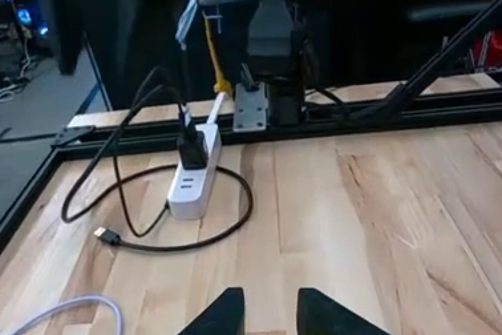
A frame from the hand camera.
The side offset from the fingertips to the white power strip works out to 63 mm left.
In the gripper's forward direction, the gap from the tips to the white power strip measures 405 mm.
